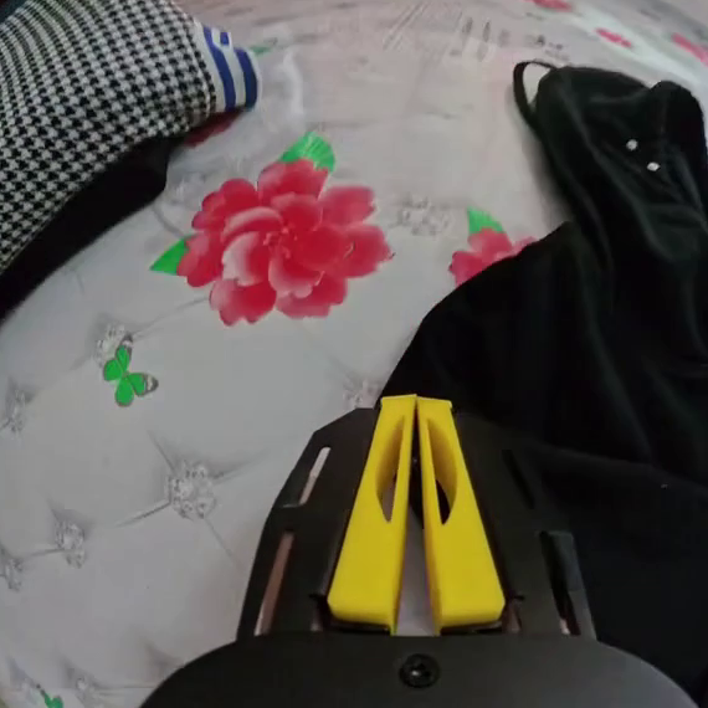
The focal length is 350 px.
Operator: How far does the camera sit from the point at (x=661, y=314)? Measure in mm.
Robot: 148 mm
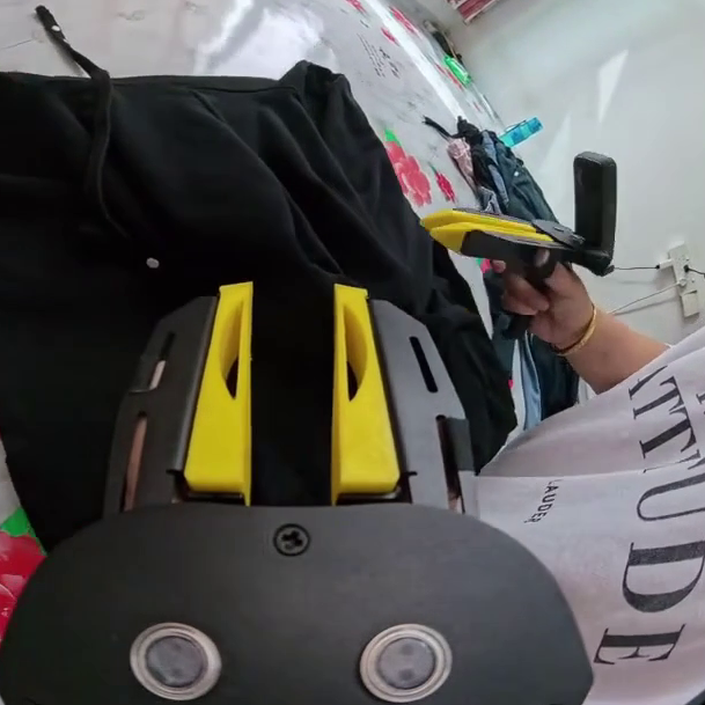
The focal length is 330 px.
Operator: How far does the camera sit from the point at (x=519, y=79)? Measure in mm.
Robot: 1097 mm
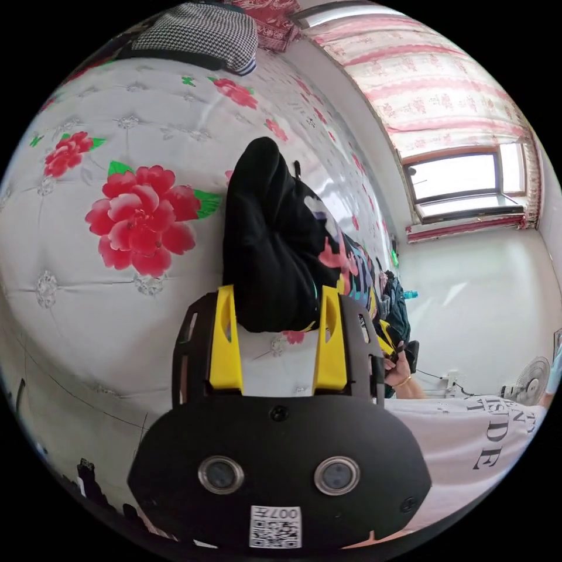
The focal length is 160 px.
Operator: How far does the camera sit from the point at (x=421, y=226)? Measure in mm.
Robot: 1328 mm
